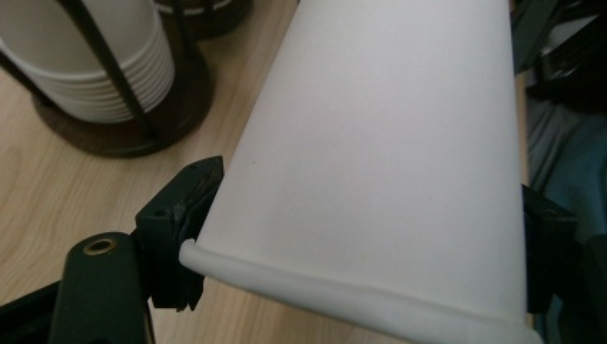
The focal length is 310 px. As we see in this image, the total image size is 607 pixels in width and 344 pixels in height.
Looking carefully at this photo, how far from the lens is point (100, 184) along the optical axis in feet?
0.624

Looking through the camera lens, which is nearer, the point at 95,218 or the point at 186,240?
the point at 186,240

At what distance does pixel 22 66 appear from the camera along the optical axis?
0.151 metres

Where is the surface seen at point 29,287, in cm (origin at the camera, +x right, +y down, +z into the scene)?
(-14.7, 6.2, 16.6)

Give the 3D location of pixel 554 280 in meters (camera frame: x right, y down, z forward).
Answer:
(0.053, 0.023, 0.066)

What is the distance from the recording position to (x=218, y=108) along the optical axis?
0.221 meters

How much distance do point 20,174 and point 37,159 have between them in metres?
0.012

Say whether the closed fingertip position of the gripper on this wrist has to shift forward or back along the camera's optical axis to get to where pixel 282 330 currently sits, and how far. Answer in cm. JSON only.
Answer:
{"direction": "forward", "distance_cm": 6.6}

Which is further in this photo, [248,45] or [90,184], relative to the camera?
[248,45]

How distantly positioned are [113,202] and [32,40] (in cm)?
9.3

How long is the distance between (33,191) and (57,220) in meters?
0.024

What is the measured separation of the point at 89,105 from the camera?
0.564 feet

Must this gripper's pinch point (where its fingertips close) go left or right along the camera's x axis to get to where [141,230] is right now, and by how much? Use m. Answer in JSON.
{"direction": "left", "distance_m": 0.043}

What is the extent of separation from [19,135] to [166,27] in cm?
11.7

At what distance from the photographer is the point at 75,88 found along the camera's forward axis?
15.7 cm

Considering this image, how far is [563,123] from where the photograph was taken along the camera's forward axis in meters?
0.301

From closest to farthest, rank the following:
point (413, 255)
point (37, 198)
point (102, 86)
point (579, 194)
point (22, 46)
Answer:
point (413, 255) < point (22, 46) < point (102, 86) < point (37, 198) < point (579, 194)

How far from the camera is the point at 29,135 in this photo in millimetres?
193

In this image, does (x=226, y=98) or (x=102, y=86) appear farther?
(x=226, y=98)

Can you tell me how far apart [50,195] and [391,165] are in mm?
210

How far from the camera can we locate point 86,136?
0.615ft

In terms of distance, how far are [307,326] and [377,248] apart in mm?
153

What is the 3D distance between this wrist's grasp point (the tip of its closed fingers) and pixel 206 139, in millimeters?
128

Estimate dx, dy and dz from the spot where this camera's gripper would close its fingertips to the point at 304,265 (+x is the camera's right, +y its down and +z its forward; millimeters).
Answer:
(-9, 9, -59)

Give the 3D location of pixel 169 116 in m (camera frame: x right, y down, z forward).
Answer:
(-0.087, -0.036, 0.201)

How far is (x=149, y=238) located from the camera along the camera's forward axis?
65mm

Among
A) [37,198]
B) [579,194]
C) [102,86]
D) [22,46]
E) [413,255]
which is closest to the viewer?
[413,255]
